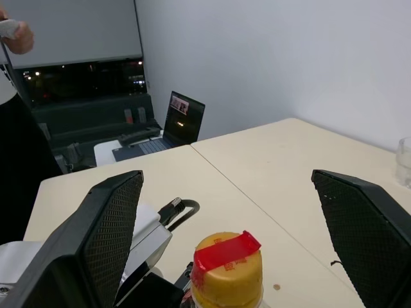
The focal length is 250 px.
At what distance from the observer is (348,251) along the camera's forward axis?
80 mm

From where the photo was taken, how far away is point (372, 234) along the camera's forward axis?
0.068 meters

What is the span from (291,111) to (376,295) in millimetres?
847

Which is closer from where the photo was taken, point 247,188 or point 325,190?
point 325,190

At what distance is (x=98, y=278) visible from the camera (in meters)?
0.064

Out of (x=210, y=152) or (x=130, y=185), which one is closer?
(x=130, y=185)

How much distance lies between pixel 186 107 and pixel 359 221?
2.989ft

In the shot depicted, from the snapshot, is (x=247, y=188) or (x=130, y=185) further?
(x=247, y=188)

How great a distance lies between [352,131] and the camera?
0.691 metres

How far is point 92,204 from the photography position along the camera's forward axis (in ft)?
0.229

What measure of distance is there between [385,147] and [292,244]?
1.405 feet

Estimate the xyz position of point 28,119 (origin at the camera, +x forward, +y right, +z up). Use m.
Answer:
(0.865, -0.598, 0.113)

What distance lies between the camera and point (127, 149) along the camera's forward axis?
3.461 feet

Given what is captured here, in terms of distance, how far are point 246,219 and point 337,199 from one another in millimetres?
357

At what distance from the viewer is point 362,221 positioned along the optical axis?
72 millimetres

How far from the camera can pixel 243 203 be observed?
18.36 inches

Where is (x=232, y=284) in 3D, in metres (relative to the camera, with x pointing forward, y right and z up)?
(0.139, 0.015, -0.072)
